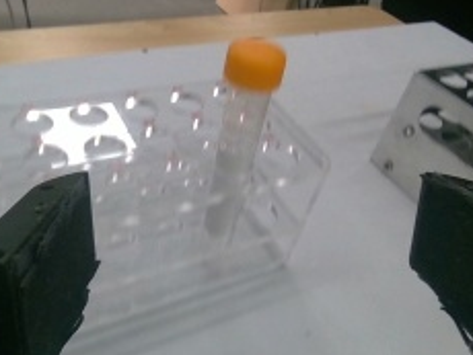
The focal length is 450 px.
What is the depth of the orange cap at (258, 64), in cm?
15.5
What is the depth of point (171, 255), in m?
0.20
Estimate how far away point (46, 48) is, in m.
0.41
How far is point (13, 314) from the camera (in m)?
0.07
